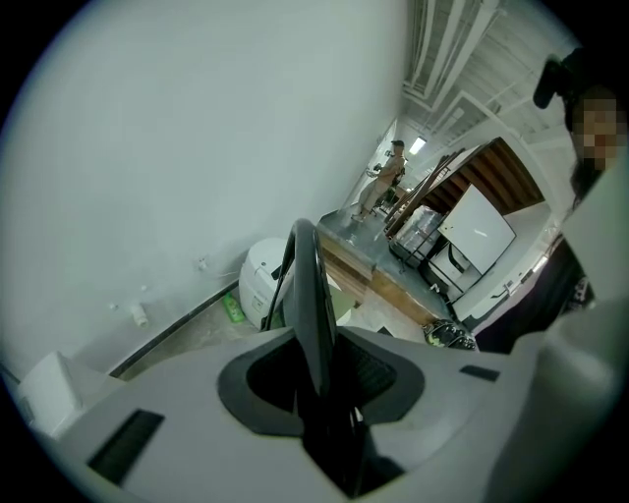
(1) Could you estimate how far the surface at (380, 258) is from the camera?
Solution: Approx. 2.21 m.
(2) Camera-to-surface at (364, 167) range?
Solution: Approx. 2.33 m.
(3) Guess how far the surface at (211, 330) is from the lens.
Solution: Approx. 0.76 m.
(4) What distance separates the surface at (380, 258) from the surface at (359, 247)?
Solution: Approx. 0.42 m.
